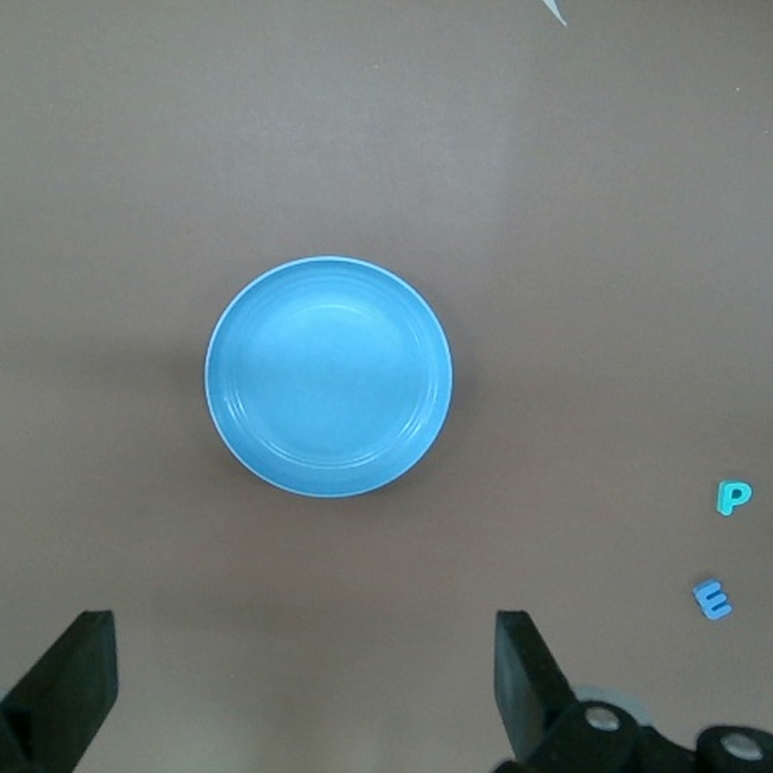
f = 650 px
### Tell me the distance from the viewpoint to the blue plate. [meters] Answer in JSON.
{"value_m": 0.534}

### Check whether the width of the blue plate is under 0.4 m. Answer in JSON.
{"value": true}

